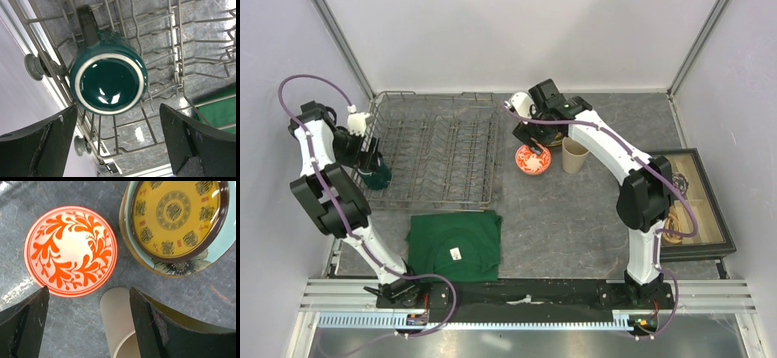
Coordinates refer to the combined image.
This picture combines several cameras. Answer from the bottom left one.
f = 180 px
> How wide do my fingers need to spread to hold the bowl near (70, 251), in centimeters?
11.4 centimeters
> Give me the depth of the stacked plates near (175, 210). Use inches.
10.4 inches
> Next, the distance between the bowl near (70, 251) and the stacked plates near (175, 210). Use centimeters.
16.6 centimeters
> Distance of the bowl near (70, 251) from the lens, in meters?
0.266 meters
